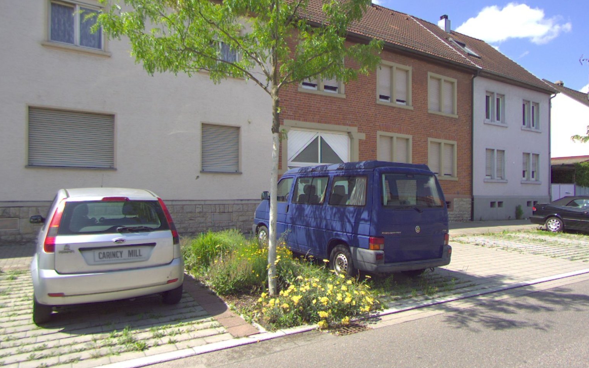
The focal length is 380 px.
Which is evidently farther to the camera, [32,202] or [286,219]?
[32,202]

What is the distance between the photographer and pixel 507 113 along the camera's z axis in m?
21.2

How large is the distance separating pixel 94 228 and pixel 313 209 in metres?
3.82

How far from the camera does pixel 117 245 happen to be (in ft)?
13.3

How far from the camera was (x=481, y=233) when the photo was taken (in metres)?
13.0

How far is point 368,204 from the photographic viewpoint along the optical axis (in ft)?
19.0

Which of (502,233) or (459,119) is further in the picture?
(459,119)

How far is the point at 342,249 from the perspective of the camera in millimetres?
6122

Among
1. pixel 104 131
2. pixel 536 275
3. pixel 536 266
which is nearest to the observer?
pixel 536 275

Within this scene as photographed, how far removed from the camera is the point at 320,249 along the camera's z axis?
264 inches

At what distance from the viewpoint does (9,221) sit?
29.8 ft

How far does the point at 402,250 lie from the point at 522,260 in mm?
4272

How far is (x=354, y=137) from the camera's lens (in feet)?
49.8

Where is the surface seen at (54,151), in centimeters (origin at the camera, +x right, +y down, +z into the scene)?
(-626, -81, 969)

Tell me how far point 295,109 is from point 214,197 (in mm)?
4292

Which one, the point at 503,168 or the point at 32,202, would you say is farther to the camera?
the point at 503,168

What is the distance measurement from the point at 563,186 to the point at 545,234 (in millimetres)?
14120

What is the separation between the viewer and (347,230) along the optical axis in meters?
6.07

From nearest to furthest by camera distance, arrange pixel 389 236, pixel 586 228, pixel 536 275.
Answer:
pixel 389 236
pixel 536 275
pixel 586 228

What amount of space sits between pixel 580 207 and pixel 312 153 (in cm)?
1004

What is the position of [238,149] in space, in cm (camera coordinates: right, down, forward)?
(-187, -108, 1244)

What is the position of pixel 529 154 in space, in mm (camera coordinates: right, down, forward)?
(13805, -1665, 22699)

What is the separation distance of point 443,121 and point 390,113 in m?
3.55
